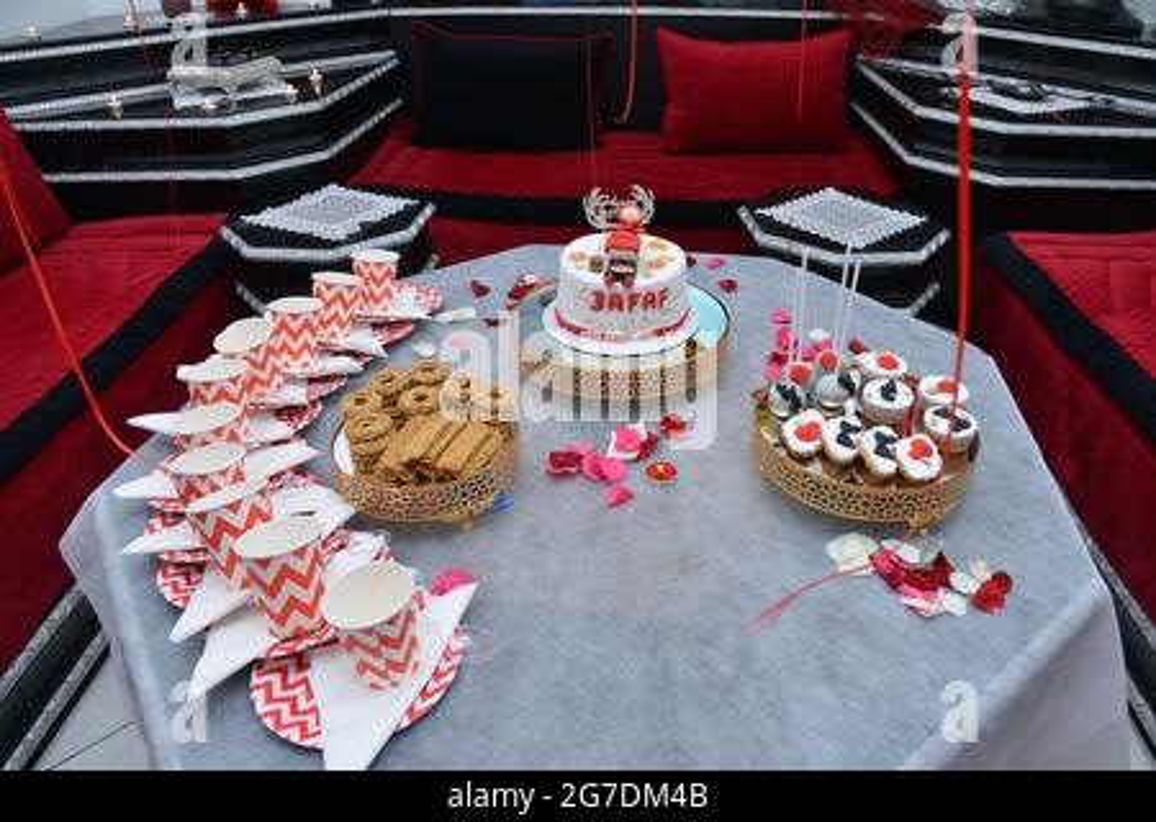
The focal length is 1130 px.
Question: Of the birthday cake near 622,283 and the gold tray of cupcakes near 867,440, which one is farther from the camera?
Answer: The birthday cake

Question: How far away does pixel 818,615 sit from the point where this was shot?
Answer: ~1.34 metres

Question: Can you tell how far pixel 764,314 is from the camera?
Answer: ~1.99 metres

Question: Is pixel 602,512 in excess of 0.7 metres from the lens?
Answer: Yes

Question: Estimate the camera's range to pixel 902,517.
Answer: ~1.44 metres

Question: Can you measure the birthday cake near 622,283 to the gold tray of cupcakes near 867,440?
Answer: ~0.45 metres

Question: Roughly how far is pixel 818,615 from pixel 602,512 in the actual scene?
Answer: ~0.32 metres

